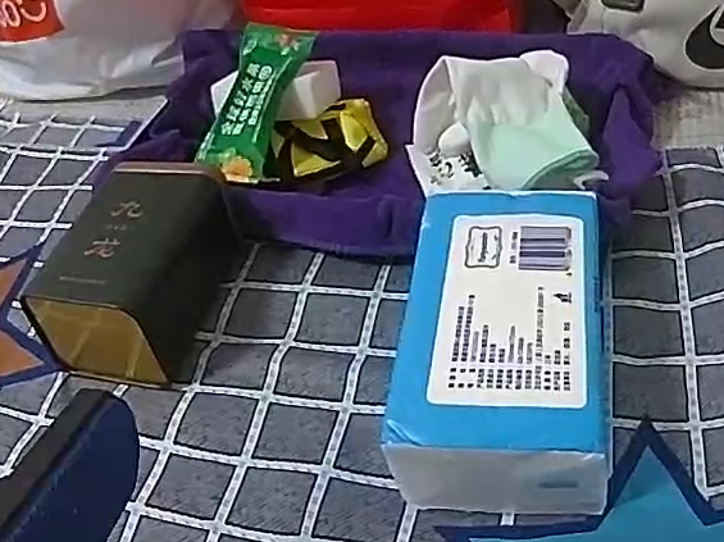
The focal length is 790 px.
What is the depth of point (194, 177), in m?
0.432
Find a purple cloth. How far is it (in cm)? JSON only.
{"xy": [369, 215], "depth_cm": 43.8}
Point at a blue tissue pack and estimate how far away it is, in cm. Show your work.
Location: (497, 388)
Opposite edges: (397, 352), (604, 352)
Size in the image = 604 - 397 = 207 px
Actual size ≈ 8.7 cm
Distance from the camera = focal length × actual size / size in the image = 790 × 8.7 / 207 = 33.2 cm
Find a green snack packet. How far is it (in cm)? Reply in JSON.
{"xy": [269, 54], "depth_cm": 52.6}
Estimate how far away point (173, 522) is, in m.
0.319
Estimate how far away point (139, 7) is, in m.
0.581
